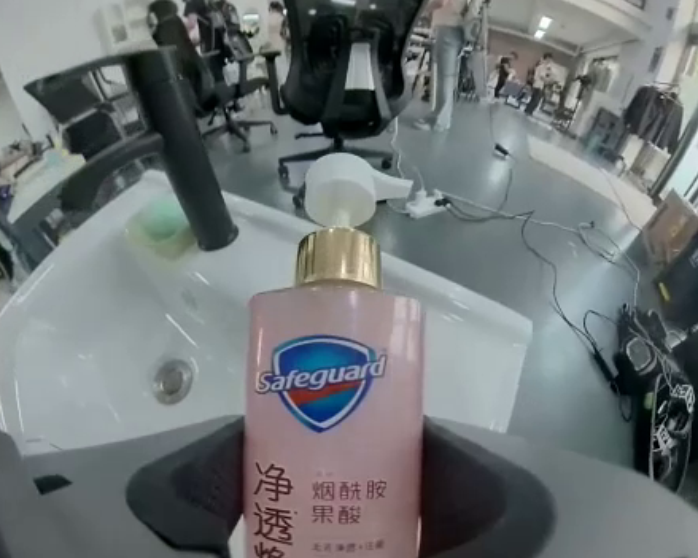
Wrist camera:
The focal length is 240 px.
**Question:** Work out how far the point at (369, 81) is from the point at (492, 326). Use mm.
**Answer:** roughly 943 mm

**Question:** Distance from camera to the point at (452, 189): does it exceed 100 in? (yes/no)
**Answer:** No.

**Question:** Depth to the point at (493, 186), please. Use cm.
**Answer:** Somewhere near 144.3 cm.

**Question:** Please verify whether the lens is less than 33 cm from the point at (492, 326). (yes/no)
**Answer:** Yes.

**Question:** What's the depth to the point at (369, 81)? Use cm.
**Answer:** Maybe 75.1 cm.

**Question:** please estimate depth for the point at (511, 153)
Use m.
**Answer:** It's about 1.955 m away.

